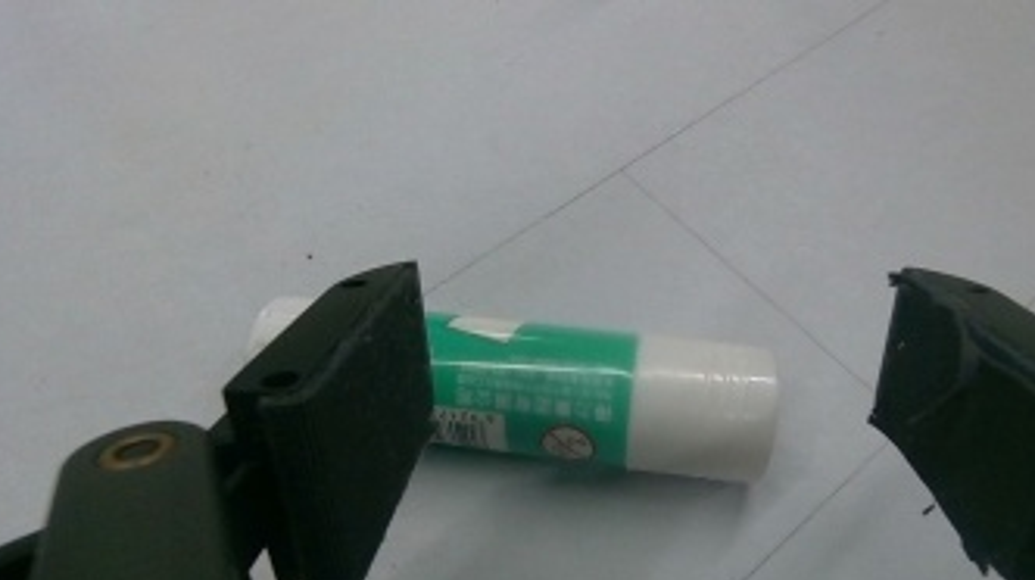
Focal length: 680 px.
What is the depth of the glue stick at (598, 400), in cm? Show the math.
Real size ≈ 2.4 cm
Edges: (592, 458), (607, 331)
Apparent size = √((607 - 592)² + (458 - 331)²) = 128 px
Distance from the camera = focal length · real size / apparent size = 680 · 2.4 / 128 = 12.8 cm
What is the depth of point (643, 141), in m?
0.181
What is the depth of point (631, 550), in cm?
13.1
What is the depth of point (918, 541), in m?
0.132
